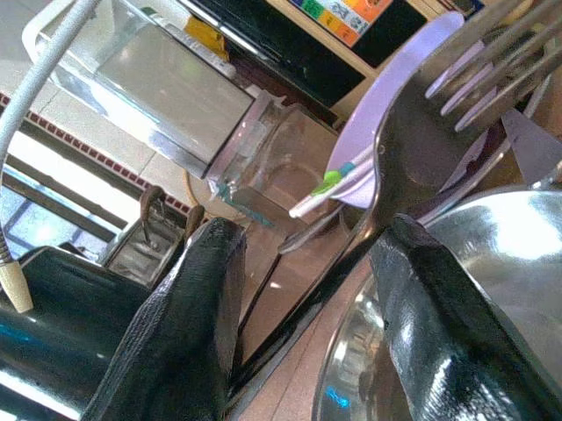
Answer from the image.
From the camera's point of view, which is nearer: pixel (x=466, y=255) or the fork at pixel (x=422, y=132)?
The fork at pixel (x=422, y=132), I think.
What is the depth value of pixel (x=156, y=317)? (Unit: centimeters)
Somewhere near 6.0 cm.
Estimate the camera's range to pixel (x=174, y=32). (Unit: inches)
Roughly 15.4 in.
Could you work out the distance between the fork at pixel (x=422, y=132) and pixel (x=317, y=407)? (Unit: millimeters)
Roughly 157 mm.
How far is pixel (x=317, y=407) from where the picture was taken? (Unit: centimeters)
18.8 cm, roughly.
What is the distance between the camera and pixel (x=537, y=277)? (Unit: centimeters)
13.9 cm from the camera.
